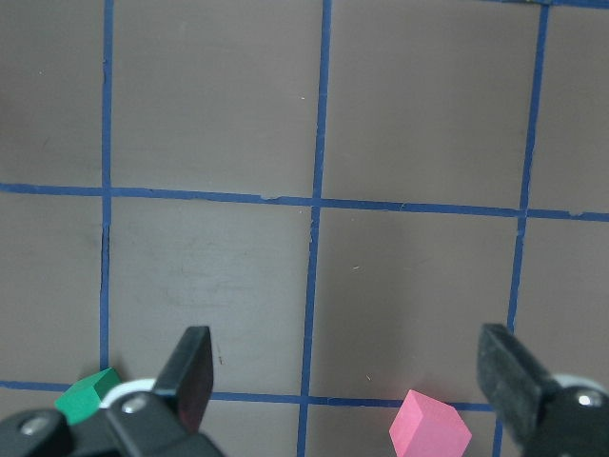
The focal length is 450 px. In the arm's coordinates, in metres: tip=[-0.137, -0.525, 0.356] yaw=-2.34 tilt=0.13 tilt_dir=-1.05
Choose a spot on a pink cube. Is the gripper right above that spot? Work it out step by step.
Pink cube: at (428, 427)
Spot straight below the gripper: (318, 236)
Error right in the picture ≈ 0.113 m
Error up in the picture ≈ -0.201 m
Picture right, in the arm's axes = (cos(yaw), sin(yaw)) = (cos(-2.34), sin(-2.34)) = (-0.696, -0.718)
Picture up, in the arm's axes = (-sin(yaw), cos(yaw)) = (0.718, -0.696)
Move = error right * picture right + error up * picture up = 0.113 * (-0.696, -0.718) + (-0.201) * (0.718, -0.696) = (-0.223, 0.059) m
New position = tip + move = (-0.137, -0.525) + (-0.223, 0.059) = (-0.360, -0.466) m
Distance to move = sqrt((-0.223)^2 + 0.059^2) = 0.231 m
Lined up (within 0.02 m)? 0.231 >= 0.02, so no
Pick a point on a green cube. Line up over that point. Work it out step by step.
Green cube: at (79, 404)
Spot straight below the gripper: (318, 236)
Error right in the picture ≈ -0.257 m
Error up in the picture ≈ -0.171 m
Picture right, in the arm's axes = (cos(yaw), sin(yaw)) = (cos(-2.34), sin(-2.34)) = (-0.696, -0.718)
Picture up, in the arm's axes = (-sin(yaw), cos(yaw)) = (0.718, -0.696)
Move = error right * picture right + error up * picture up = -0.257 * (-0.696, -0.718) + (-0.171) * (0.718, -0.696) = (0.056, 0.304) m
New position = tip + move = (-0.137, -0.525) + (0.056, 0.304) = (-0.081, -0.221) m
Distance to move = sqrt(0.056^2 + 0.304^2) = 0.309 m
Already lined up (within 0.02 m)? 0.309 >= 0.02, so no
